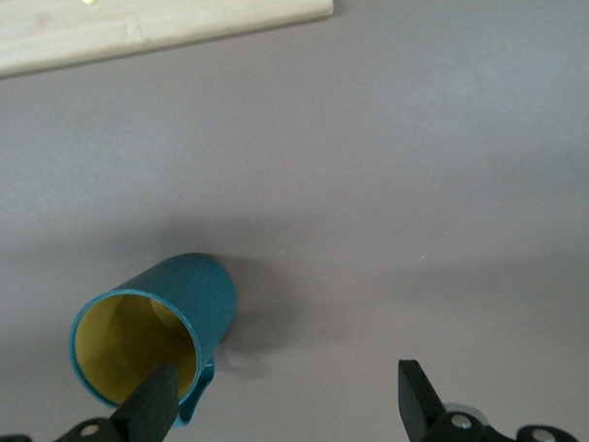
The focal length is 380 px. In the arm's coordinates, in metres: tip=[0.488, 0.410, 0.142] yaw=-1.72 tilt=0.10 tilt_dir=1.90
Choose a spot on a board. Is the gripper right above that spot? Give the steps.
Board: pixel (46, 30)
Going straight down, the gripper lands at: (313, 277)
Gap right in the image ≈ -0.186 m
Gap up in the image ≈ 0.183 m
Image right, in the arm's axes = (cos(yaw), sin(yaw)) = (cos(-1.72), sin(-1.72)) = (-0.149, -0.989)
Image up, in the arm's axes = (-sin(yaw), cos(yaw)) = (0.989, -0.149)
Move = gap right × image right + gap up × image up = -0.186 × (-0.149, -0.989) + 0.183 × (0.989, -0.149) = (0.209, 0.157) m
Goal = tip + move = (0.488, 0.410) + (0.209, 0.157) = (0.697, 0.567) m
Distance to move = √(0.209² + 0.157²) = 0.261 m
Lined up (within 0.02 m)? 0.261 ≥ 0.02, so no
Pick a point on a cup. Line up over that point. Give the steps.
Cup: pixel (128, 340)
Going straight down, the gripper lands at: (313, 277)
Gap right in the image ≈ -0.132 m
Gap up in the image ≈ -0.036 m
Image right, in the arm's axes = (cos(yaw), sin(yaw)) = (cos(-1.72), sin(-1.72)) = (-0.149, -0.989)
Image up, in the arm's axes = (-sin(yaw), cos(yaw)) = (0.989, -0.149)
Move = gap right × image right + gap up × image up = -0.132 × (-0.149, -0.989) + (-0.036) × (0.989, -0.149) = (-0.016, 0.136) m
Goal = tip + move = (0.488, 0.410) + (-0.016, 0.136) = (0.472, 0.546) m
Distance to move = √((-0.016)² + 0.136²) = 0.137 m
Lined up already (within 0.02 m)? 0.137 ≥ 0.02, so no
